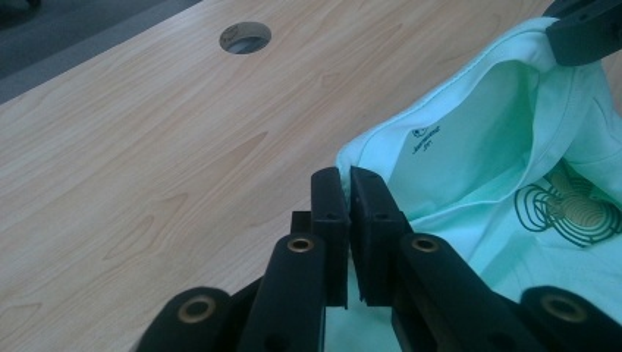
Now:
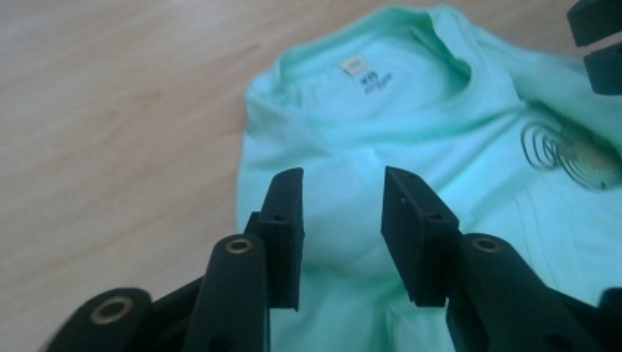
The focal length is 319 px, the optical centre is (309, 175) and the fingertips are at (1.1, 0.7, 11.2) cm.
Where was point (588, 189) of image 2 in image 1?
[579, 246]
